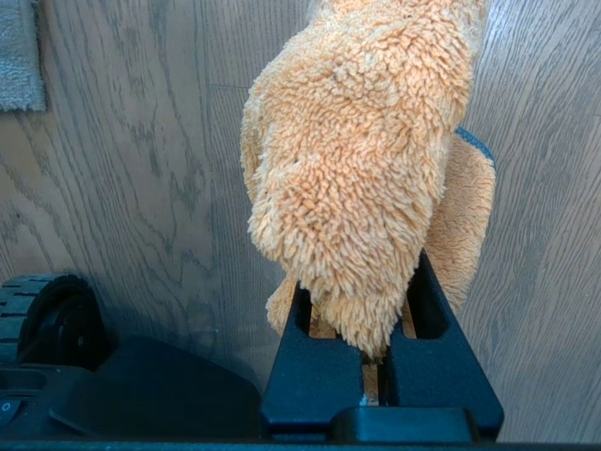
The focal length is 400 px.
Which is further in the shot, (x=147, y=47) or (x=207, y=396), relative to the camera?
(x=207, y=396)

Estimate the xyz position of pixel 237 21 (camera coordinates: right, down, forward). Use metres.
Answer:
(-0.059, -0.189, 0.376)

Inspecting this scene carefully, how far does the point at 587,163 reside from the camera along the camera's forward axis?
1.344 ft

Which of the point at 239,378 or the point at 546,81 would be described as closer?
the point at 546,81

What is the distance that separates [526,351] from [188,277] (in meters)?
0.458

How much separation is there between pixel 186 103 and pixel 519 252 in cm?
40.7

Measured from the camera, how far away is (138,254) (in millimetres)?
495

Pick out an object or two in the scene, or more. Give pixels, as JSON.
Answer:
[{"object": "cloth", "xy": [356, 175]}]

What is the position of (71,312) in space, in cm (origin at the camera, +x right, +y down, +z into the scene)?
(-25.8, 9.8, 46.6)

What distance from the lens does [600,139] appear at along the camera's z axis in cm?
39.8

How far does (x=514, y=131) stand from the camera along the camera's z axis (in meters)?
0.401

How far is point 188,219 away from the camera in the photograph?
47.0cm

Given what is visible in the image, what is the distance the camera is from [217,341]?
1.792 ft

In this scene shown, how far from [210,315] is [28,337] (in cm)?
19.2

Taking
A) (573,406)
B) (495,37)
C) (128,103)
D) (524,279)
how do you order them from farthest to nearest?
(573,406) → (524,279) → (128,103) → (495,37)

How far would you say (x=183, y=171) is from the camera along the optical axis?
0.445m

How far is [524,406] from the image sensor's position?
0.573 meters

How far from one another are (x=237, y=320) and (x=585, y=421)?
54.9 centimetres
